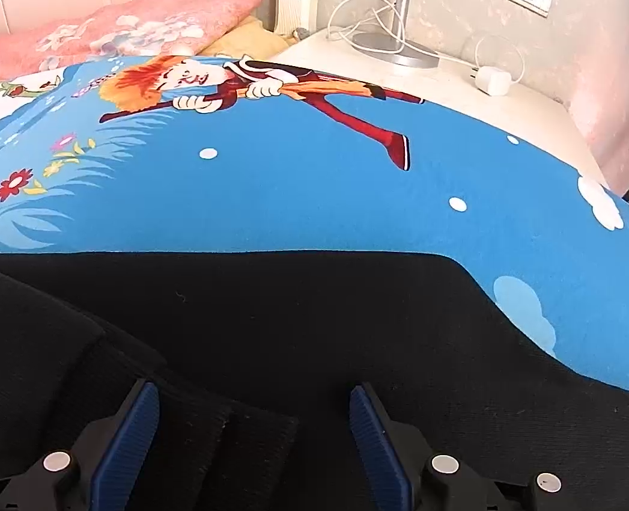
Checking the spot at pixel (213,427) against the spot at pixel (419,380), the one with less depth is the spot at pixel (213,427).
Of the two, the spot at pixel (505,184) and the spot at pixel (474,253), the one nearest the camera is the spot at pixel (474,253).
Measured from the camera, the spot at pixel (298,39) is 0.610m away.
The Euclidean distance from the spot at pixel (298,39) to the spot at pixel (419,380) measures 0.666m.
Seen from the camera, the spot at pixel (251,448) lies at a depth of 0.097m.
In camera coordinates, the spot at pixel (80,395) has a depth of 0.089m.
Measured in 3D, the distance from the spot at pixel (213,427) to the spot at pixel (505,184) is 0.268m.
